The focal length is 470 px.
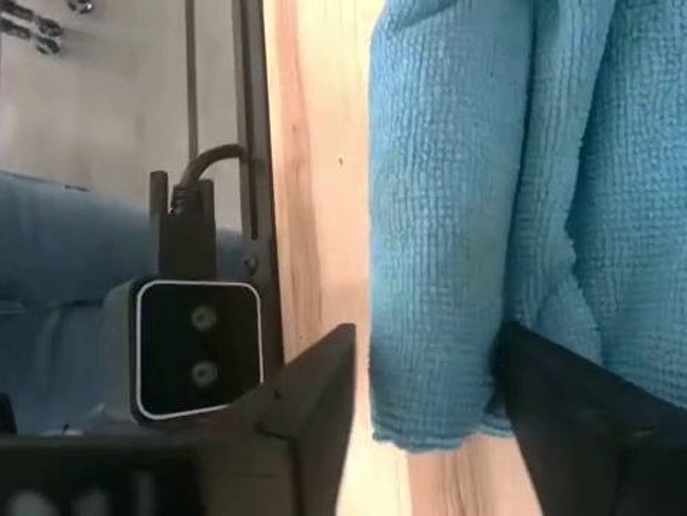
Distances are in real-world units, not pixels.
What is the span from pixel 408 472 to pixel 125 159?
2114 mm

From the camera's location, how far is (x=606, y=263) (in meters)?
0.096

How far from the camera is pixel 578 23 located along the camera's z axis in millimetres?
93

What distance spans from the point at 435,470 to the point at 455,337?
54 millimetres

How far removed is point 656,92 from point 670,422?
0.220 feet

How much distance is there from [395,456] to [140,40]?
88.62 inches

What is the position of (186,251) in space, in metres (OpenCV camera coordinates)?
(-0.055, -0.002, 0.168)

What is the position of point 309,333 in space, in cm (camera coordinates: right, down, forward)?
(-1.2, 2.7, 16.8)

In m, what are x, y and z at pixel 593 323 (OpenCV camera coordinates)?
(0.054, 0.014, 0.097)

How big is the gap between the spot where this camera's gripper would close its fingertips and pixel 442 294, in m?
0.018

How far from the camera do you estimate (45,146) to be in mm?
2460

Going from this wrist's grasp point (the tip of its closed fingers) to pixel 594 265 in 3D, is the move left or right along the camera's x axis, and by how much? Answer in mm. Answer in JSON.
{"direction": "right", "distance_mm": 35}

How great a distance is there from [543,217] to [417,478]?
0.269ft

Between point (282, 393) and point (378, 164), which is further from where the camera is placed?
point (378, 164)

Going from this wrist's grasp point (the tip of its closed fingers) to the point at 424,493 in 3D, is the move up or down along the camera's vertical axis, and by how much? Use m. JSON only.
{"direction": "down", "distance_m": 0.048}

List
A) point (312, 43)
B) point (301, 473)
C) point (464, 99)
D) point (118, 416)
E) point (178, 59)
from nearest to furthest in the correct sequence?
1. point (301, 473)
2. point (464, 99)
3. point (118, 416)
4. point (312, 43)
5. point (178, 59)

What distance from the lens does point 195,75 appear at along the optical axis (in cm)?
169.3

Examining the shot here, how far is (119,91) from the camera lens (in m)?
2.081

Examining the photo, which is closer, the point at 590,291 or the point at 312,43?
the point at 590,291

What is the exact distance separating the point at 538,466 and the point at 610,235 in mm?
50

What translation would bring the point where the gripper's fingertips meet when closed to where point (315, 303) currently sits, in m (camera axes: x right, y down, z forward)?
(-0.029, -0.003, 0.058)

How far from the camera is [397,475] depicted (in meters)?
0.136

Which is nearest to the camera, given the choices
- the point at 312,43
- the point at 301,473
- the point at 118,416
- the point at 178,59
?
the point at 301,473

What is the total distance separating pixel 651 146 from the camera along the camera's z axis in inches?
3.54

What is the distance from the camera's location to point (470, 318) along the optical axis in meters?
0.095

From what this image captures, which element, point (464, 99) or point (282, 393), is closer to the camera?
point (282, 393)

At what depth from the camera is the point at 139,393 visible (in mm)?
141
